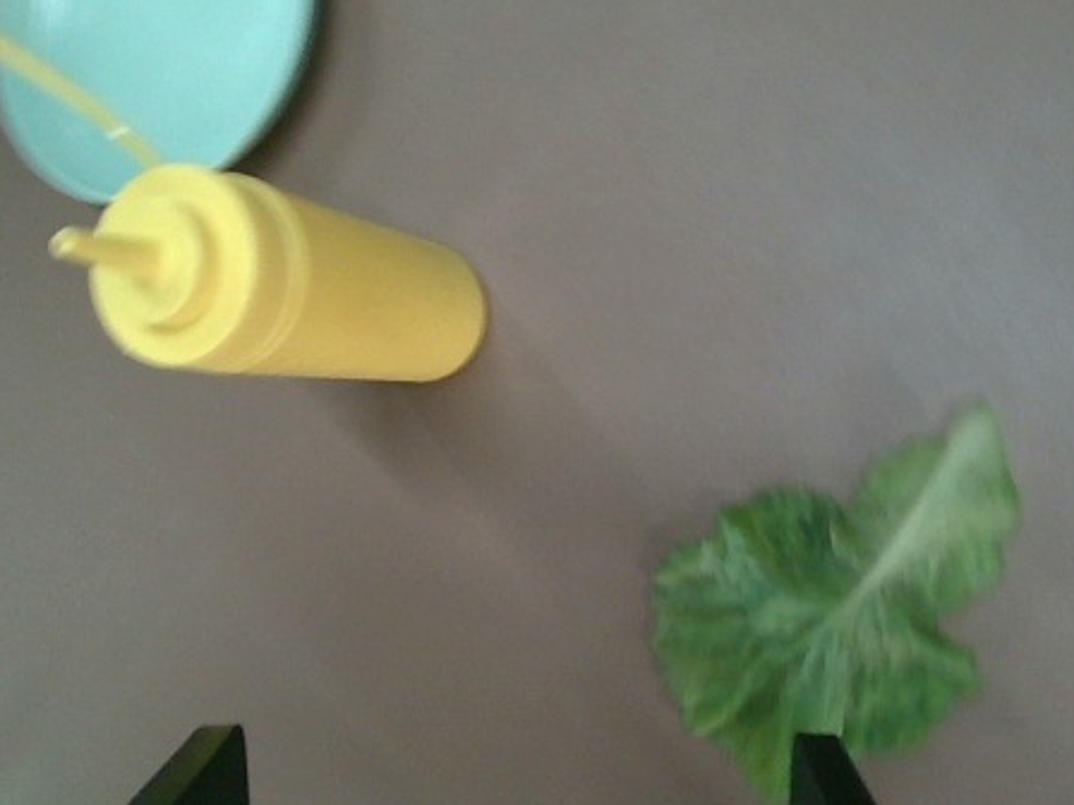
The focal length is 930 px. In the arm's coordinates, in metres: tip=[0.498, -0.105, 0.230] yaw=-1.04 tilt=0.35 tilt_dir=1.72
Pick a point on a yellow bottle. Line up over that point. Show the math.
Yellow bottle: at (224, 274)
Spot straight below the gripper: (734, 570)
Gap right in the image ≈ -0.122 m
Gap up in the image ≈ 0.104 m
Image right, in the arm's axes = (cos(yaw), sin(yaw)) = (cos(-1.04), sin(-1.04)) = (0.506, -0.862)
Image up, in the arm's axes = (-sin(yaw), cos(yaw)) = (0.862, 0.506)
Move = gap right × image right + gap up × image up = -0.122 × (0.506, -0.862) + 0.104 × (0.862, 0.506) = (0.028, 0.158) m
Target = tip + move = (0.498, -0.105) + (0.028, 0.158) = (0.526, 0.053) m
Length of the move = √(0.028² + 0.158²) = 0.160 m
Lined up before moving (within 0.02 m)? 0.160 ≥ 0.02, so no
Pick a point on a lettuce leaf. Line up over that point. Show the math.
Lettuce leaf: at (799, 616)
Spot straight below the gripper: (734, 570)
Gap right in the image ≈ 0.026 m
Gap up in the image ≈ -0.017 m
Image right, in the arm's axes = (cos(yaw), sin(yaw)) = (cos(-1.04), sin(-1.04)) = (0.506, -0.862)
Image up, in the arm's axes = (-sin(yaw), cos(yaw)) = (0.862, 0.506)
Move = gap right × image right + gap up × image up = 0.026 × (0.506, -0.862) + (-0.017) × (0.862, 0.506) = (-0.001, -0.031) m
Target = tip + move = (0.498, -0.105) + (-0.001, -0.031) = (0.497, -0.136) m
Length of the move = √((-0.001)² + (-0.031)²) = 0.031 m
Lined up before moving (within 0.02 m)? 0.031 ≥ 0.02, so no
